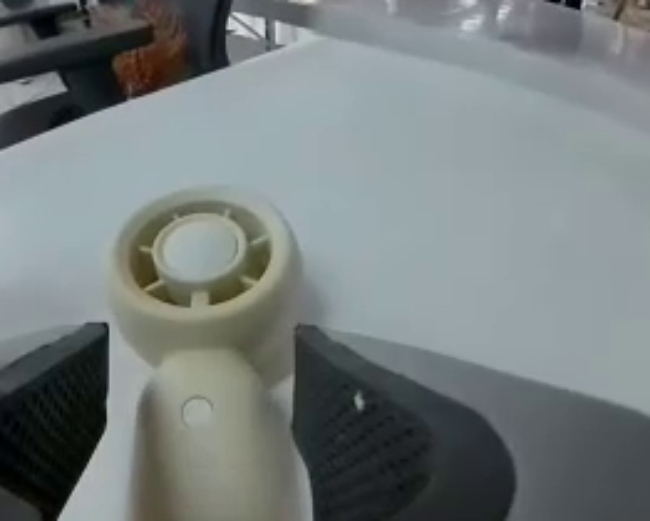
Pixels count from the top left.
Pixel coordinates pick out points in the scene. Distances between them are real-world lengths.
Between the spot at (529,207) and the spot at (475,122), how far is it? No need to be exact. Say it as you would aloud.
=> ten centimetres
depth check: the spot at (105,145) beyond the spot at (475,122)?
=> no
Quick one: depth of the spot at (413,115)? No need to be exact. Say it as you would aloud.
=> thirty centimetres
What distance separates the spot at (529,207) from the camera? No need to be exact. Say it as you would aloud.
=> twenty-three centimetres
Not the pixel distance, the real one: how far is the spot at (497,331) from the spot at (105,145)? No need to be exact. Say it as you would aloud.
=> twenty-seven centimetres
